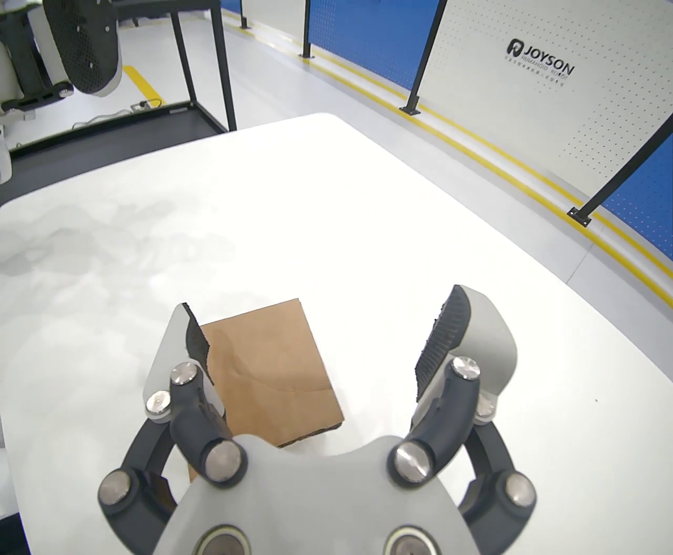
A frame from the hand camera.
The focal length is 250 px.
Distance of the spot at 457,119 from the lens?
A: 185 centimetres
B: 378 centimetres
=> A
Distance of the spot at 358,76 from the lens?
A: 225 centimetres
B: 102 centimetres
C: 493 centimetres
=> A
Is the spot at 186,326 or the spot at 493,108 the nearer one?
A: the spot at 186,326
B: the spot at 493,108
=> A
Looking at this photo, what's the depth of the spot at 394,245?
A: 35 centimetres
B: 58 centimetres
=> A
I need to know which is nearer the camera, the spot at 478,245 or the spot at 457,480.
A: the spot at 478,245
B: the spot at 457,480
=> B
